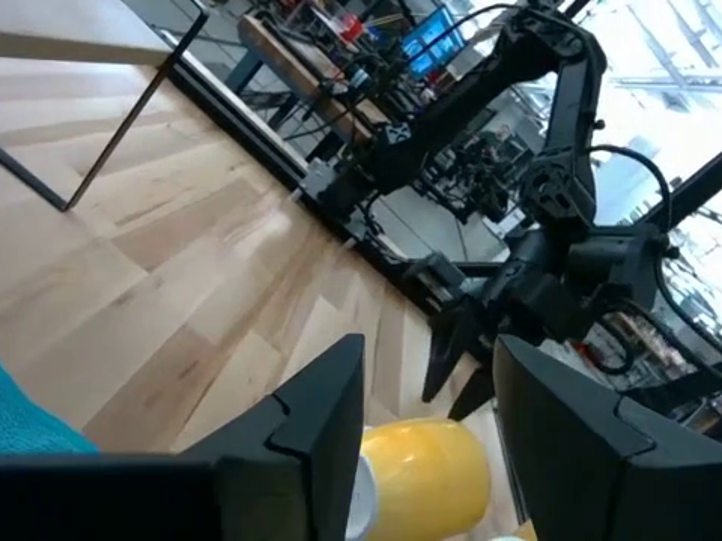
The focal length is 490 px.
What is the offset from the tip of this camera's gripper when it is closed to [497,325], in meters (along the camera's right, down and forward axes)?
(0.105, 0.029, 0.320)

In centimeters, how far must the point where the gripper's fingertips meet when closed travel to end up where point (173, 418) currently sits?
26.1

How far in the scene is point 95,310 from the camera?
0.334 metres

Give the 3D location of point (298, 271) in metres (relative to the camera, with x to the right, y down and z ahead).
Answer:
(-0.073, 0.001, 0.584)

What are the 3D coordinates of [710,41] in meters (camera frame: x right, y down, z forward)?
(2.958, -1.942, 3.908)

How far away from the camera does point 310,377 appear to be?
0.267ft

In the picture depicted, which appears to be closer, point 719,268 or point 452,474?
point 452,474

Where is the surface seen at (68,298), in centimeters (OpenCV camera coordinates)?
(-18.8, 1.8, 32.5)

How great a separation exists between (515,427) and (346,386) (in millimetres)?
35

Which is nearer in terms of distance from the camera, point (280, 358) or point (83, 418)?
point (83, 418)

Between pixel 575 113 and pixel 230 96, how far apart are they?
536mm

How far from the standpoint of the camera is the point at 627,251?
0.433 metres

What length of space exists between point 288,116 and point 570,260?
1975 millimetres

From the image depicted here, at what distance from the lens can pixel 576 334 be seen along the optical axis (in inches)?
16.76

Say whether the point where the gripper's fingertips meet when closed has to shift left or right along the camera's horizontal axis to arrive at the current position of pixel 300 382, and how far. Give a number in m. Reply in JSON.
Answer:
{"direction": "left", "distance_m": 0.027}

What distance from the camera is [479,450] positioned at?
1.147 feet

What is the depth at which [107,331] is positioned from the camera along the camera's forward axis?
32.9 centimetres

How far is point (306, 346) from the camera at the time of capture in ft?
1.577

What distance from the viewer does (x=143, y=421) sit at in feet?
0.991

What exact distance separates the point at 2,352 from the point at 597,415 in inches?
12.07

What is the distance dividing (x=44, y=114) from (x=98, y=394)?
280 millimetres

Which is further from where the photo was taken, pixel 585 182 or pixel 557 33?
pixel 557 33

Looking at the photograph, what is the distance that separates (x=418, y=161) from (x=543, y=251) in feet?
0.990

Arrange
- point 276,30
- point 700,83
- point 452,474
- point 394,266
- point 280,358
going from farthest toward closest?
point 700,83 > point 276,30 > point 394,266 > point 280,358 > point 452,474

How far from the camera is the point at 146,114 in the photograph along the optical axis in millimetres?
589

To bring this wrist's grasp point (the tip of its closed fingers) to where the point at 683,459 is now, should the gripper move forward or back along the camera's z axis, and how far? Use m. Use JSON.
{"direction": "back", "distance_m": 0.054}

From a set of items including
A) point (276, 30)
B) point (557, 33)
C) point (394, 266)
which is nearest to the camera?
point (557, 33)
